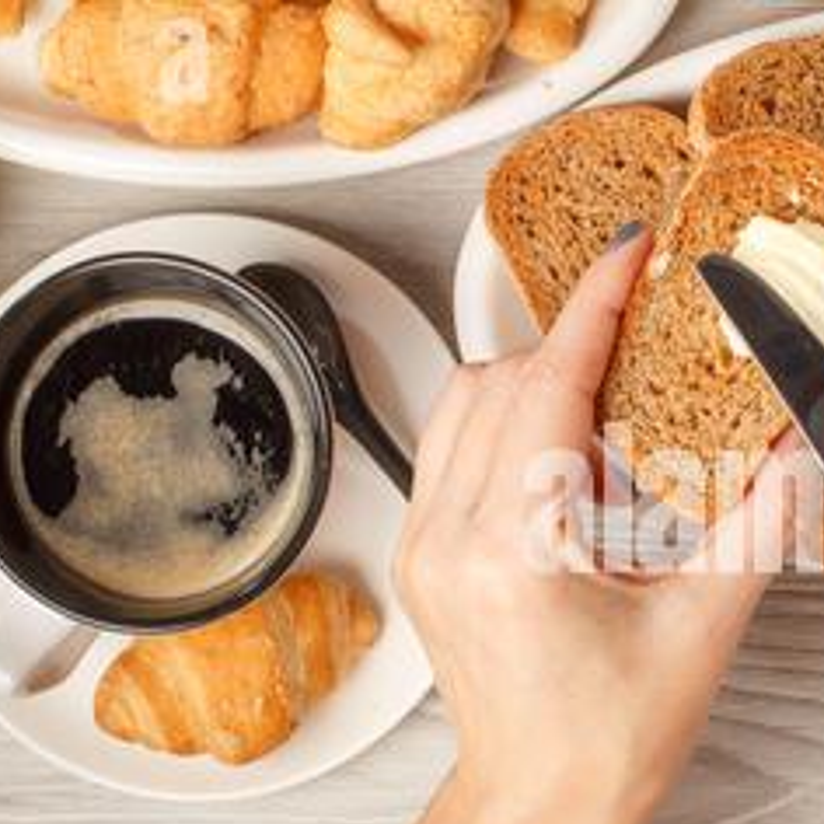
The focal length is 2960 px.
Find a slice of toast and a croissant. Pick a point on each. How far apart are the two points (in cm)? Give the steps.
Slice of toast: at (686, 336), depth ≈ 73.5 cm
Croissant: at (239, 672), depth ≈ 77.4 cm
Offset in the image plane ≈ 14.5 cm
Depth offset = 77.4 - 73.5 = 3.9 cm
Total distance = √(offset in the image plane² + depth offset²) = √(14.5² + 3.9²) = 15.0 cm
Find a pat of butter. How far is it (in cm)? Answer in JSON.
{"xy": [801, 274], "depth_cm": 71.7}
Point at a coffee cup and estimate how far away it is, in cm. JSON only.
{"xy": [134, 459], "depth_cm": 77.2}
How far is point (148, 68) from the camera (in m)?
0.77
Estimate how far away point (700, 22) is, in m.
0.80
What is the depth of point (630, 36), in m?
0.78
